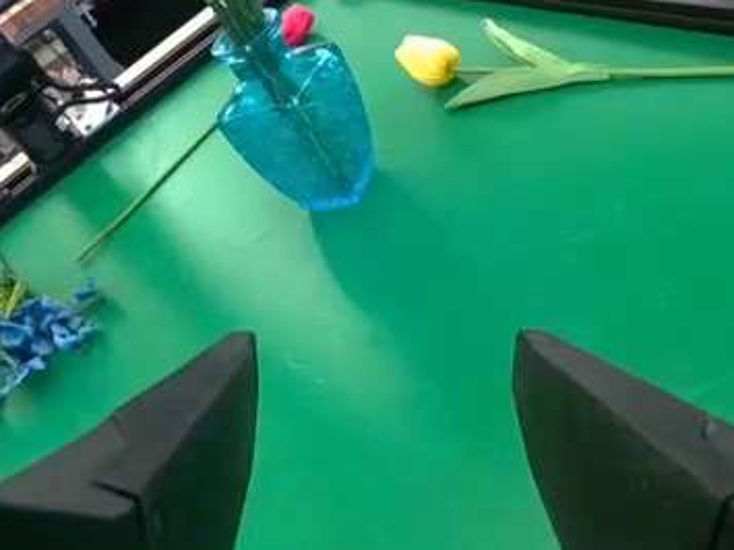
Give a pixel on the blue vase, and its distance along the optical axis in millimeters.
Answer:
[296,120], 385 millimeters

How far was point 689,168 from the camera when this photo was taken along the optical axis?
1.112 feet

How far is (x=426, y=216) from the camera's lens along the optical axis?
15.85 inches

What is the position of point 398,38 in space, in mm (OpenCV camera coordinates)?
(26, -206, 577)

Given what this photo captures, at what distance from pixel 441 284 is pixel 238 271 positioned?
156mm

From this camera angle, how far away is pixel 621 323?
29.9 cm

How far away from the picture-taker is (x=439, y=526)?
10.77 inches

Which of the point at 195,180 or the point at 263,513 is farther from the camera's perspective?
the point at 195,180

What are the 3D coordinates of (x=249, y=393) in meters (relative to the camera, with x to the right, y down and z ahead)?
(-0.016, 0.016, 0.092)

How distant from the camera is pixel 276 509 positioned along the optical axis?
0.312m

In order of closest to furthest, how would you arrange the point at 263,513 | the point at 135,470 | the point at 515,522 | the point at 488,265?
the point at 135,470, the point at 515,522, the point at 263,513, the point at 488,265

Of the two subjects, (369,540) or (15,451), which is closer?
(369,540)

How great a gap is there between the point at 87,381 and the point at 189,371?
39.8 cm

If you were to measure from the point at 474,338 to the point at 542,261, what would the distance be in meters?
0.054

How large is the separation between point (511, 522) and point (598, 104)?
0.254 meters

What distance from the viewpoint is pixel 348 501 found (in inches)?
11.74

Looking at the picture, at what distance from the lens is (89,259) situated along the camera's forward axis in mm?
559

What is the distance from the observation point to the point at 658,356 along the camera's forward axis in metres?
0.281
